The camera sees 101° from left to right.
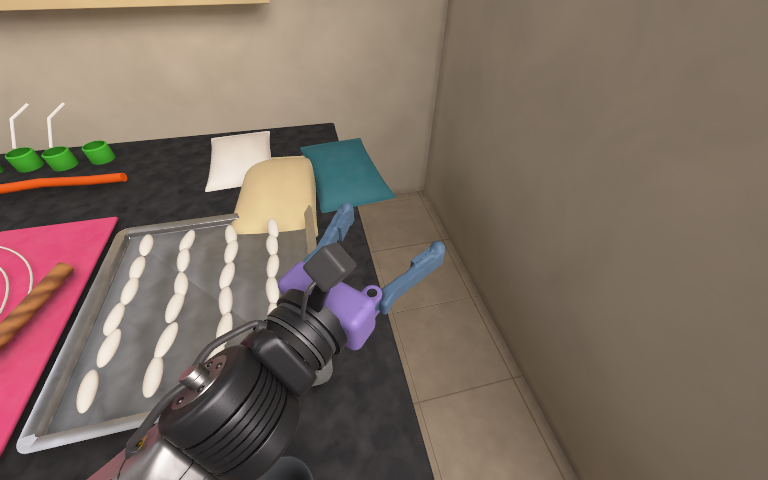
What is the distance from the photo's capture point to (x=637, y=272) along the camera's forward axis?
2.729 ft

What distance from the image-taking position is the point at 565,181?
40.29 inches

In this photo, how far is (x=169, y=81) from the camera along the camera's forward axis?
1.544 meters

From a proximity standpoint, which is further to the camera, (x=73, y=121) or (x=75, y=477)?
(x=73, y=121)

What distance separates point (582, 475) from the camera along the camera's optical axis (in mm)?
1170

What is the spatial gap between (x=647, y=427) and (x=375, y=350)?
795 millimetres

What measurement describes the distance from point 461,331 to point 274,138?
130.5 centimetres

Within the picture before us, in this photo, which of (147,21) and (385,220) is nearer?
(147,21)

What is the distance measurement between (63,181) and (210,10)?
92.4 centimetres

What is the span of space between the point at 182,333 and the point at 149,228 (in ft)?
1.399

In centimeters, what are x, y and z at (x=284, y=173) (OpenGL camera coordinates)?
(-36.8, 24.6, -117.6)

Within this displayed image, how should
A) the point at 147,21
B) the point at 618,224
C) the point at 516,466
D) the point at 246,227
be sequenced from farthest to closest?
the point at 147,21 → the point at 516,466 → the point at 246,227 → the point at 618,224

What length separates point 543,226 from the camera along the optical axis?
1.161m

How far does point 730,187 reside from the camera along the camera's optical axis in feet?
2.021

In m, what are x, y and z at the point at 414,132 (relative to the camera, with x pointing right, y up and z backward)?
(0.197, 0.696, -2.056)

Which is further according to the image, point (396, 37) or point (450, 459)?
point (396, 37)

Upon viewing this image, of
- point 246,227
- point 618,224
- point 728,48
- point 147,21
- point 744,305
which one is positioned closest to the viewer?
point 728,48

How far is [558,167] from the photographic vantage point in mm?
1043

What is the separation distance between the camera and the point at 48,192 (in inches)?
45.95

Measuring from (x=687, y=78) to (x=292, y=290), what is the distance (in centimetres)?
88.8

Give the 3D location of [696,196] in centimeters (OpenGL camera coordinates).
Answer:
(66.3, 9.2, -67.4)

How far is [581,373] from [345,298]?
1.164 metres

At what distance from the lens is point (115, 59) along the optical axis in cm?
143.6
